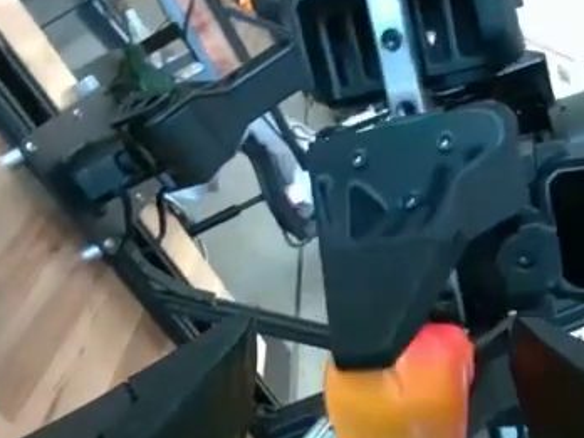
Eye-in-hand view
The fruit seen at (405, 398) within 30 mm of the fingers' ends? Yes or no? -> yes
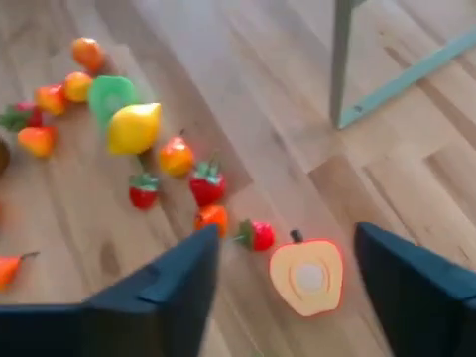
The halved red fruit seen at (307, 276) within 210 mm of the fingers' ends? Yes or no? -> yes
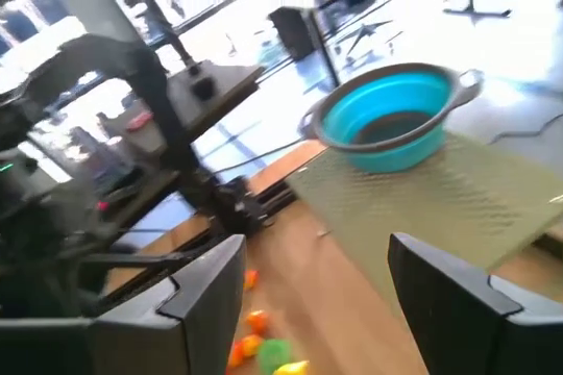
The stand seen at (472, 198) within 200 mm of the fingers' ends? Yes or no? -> no
